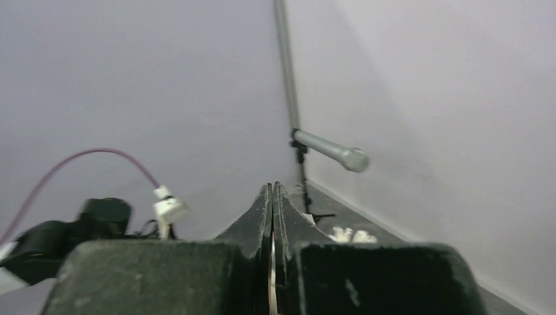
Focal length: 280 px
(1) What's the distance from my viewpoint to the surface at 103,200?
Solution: 43.4 centimeters
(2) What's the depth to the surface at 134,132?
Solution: 76.3 centimeters
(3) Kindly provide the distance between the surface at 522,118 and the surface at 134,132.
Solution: 86.7 centimeters
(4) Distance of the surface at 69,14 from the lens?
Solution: 60.8 centimeters
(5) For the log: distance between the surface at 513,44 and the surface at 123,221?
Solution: 69.7 centimeters
